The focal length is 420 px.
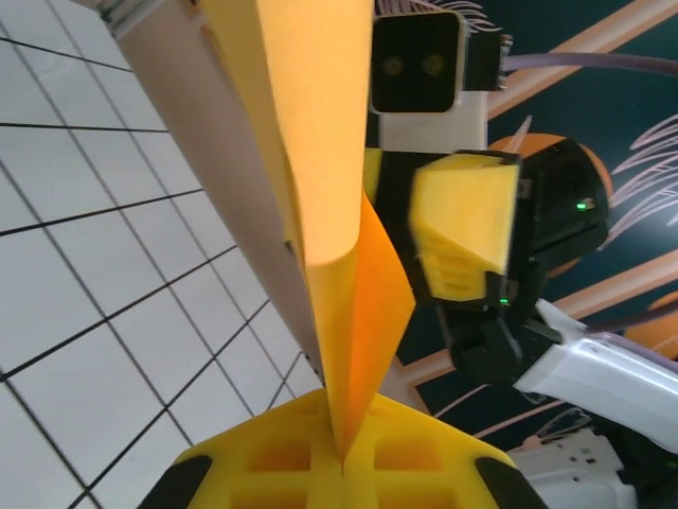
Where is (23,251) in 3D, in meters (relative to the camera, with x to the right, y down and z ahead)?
(-0.258, -0.004, 0.342)

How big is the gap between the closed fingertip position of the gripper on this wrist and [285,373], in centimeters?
54.2

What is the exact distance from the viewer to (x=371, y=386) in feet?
0.233

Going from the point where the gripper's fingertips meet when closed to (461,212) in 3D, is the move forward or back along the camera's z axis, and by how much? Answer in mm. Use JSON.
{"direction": "forward", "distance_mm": 27}

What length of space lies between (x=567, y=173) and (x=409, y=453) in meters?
0.222

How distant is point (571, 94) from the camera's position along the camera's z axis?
0.570 meters

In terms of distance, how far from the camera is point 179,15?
2.214 ft

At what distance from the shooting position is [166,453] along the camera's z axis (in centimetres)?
37.3

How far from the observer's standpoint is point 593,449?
0.379 metres

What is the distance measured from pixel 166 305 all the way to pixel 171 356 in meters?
0.060

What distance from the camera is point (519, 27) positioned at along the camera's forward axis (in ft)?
1.883

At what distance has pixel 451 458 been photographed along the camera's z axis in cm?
6.3

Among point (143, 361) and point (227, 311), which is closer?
point (143, 361)

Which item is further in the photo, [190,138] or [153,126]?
[190,138]

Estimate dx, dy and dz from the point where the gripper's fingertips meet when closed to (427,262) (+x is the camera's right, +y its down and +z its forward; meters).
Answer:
(0.029, -0.032, 0.046)

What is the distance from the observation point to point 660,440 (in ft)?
1.103

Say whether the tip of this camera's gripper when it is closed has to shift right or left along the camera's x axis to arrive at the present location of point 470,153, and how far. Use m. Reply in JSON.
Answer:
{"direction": "right", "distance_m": 0.048}

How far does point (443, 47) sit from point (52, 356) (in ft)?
1.140

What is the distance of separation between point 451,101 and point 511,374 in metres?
0.188

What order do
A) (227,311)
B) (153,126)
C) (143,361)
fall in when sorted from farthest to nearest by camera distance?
(153,126) > (227,311) > (143,361)

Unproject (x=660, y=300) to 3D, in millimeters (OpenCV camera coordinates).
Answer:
(471, 63, 604)

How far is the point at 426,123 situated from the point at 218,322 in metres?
0.411

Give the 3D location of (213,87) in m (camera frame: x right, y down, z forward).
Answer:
(-0.205, -0.282, 0.693)

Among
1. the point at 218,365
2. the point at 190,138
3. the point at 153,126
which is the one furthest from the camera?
the point at 190,138

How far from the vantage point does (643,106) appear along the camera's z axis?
0.555 m

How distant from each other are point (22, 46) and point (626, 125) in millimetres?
743

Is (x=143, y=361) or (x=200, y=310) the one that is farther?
(x=200, y=310)
